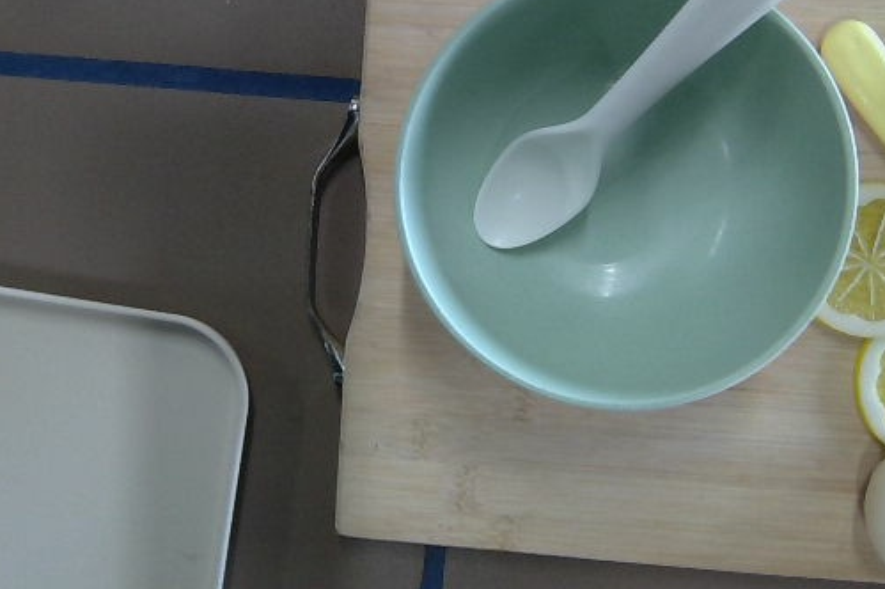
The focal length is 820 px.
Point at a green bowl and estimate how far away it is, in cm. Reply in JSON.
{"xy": [703, 256], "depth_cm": 28.0}
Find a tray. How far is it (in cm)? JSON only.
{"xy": [41, 446], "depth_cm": 35.1}
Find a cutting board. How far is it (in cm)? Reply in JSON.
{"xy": [747, 478], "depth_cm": 31.9}
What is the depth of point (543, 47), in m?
0.27
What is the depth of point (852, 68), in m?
0.31
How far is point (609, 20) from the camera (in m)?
0.27
